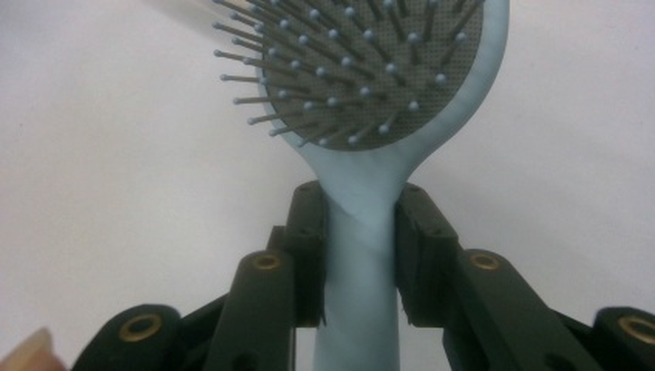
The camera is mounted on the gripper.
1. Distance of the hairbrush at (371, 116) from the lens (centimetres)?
About 8.7 cm.
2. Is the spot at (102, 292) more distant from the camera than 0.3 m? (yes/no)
no
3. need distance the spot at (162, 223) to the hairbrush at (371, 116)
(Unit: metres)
Approximately 0.156 m.
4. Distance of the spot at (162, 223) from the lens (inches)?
Roughly 7.6 in from the viewpoint.
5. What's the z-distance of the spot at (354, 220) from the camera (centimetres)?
I'd estimate 9.0 cm.
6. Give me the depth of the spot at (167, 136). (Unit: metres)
Maybe 0.216 m.
